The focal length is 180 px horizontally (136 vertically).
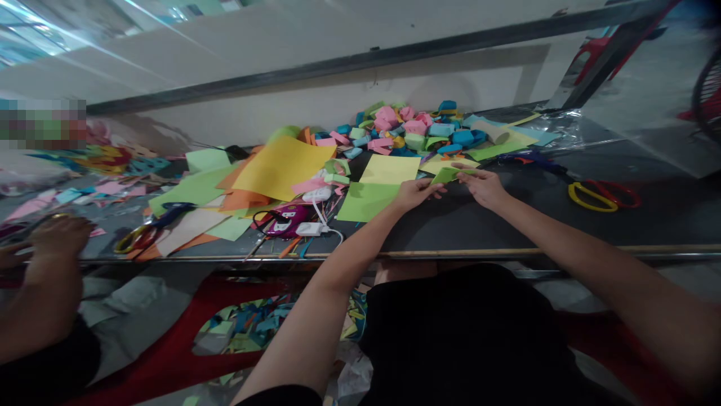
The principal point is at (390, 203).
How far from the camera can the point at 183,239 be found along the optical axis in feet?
1.555

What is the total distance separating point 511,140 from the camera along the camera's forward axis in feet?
1.773

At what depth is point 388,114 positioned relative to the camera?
53.8 cm

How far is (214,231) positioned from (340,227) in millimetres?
365

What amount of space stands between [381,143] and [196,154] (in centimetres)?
73.8

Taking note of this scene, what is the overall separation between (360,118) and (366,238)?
1.904 ft

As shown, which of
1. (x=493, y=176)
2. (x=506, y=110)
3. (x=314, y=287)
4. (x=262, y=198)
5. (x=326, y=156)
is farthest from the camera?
(x=506, y=110)

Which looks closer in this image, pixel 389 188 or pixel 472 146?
pixel 389 188

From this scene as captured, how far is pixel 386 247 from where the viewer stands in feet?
1.173

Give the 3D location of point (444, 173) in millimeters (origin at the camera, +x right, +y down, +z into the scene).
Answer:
(104, -76, 342)

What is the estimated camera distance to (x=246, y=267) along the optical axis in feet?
3.511

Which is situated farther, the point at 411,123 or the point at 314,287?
the point at 411,123

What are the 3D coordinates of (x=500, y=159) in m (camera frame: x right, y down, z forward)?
(0.289, -0.151, 0.469)

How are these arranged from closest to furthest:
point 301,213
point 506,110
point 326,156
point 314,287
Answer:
point 314,287
point 301,213
point 326,156
point 506,110

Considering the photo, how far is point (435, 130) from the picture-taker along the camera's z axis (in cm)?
51.3

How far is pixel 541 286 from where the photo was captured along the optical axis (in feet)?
2.775

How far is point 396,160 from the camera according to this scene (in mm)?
510

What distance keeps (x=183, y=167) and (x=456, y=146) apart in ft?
3.633

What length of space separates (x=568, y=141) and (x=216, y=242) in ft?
3.252

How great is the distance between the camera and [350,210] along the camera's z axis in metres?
0.442

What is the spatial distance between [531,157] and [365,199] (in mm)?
433

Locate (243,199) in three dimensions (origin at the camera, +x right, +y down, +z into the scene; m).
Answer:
(-0.408, -0.012, 0.499)

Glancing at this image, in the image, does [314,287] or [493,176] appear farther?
[493,176]
